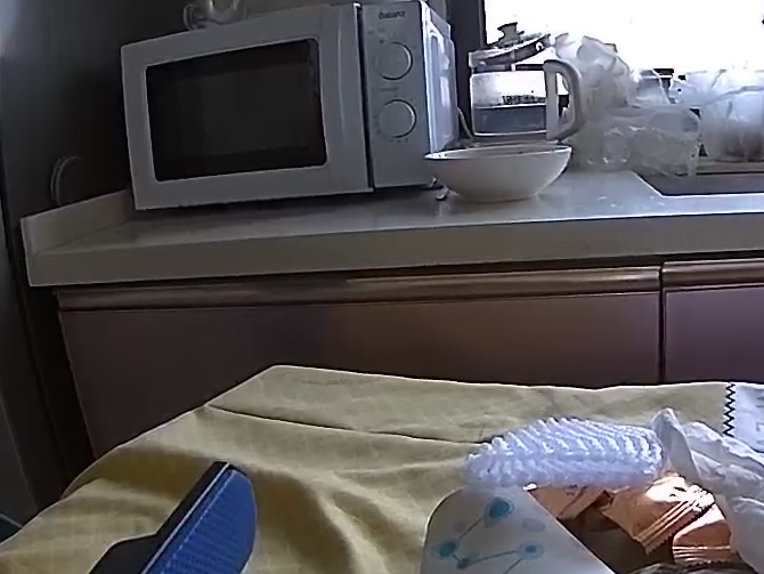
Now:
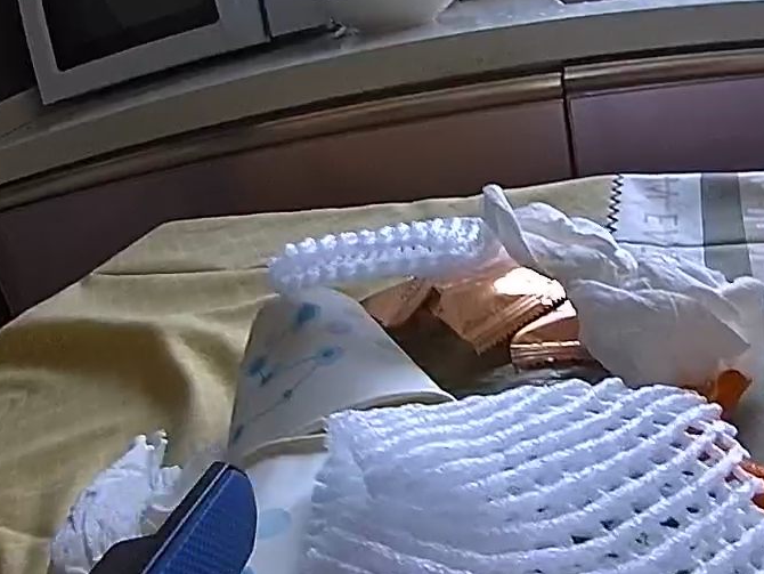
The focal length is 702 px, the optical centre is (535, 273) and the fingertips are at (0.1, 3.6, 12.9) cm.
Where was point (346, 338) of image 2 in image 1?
[542, 535]
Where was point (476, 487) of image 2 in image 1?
out of view
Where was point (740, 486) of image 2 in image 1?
out of view
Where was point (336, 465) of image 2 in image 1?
out of view
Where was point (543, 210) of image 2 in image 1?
[702, 429]
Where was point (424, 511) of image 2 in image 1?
out of view
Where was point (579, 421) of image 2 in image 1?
out of view
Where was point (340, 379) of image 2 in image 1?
[544, 573]
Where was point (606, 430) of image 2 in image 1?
out of view
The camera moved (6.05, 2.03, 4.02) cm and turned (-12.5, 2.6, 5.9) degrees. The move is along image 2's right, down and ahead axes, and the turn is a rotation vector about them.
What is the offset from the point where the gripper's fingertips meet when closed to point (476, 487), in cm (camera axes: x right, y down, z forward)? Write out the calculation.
In image 1: out of view, so can't triangulate
Depth ≈ 14.0 cm
Right of the camera = (x - centre x) * depth / focal length = (476 - 535) * 14.0 / 702 = -1.2 cm
Down from the camera = (y - centre y) * depth / focal length = (487 - 273) * 14.0 / 702 = 4.3 cm
From the fingertips = (right, down, depth) - fingertips = (-1.2, 4.3, 14.0) - (0.1, 3.6, 12.9) = (-1.3, 0.7, 1.1) cm
Between the fingers? maybe
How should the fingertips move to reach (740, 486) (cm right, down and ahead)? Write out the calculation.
In image 1: out of view, so can't triangulate
Depth ≈ 14.9 cm
Right of the camera ≈ 4.6 cm
Down from the camera ≈ 4.8 cm
From the fingertips = (right, down, depth) - fingertips = (4.6, 4.8, 14.9) - (0.1, 3.6, 12.9) = (4.5, 1.2, 2.0) cm
Between the fingers? no
